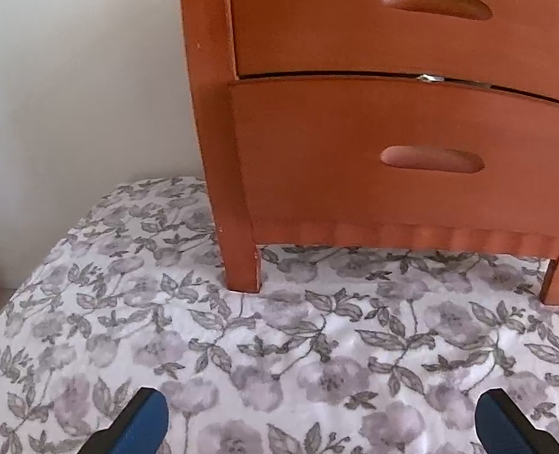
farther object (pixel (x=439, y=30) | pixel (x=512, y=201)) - Pixel (x=512, y=201).
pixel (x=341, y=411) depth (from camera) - 310 mm.
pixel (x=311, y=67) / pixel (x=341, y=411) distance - 330 mm.
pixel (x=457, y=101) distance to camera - 282 mm.
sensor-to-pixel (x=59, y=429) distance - 308 mm.
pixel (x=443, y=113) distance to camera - 291 mm.
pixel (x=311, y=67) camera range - 319 mm.
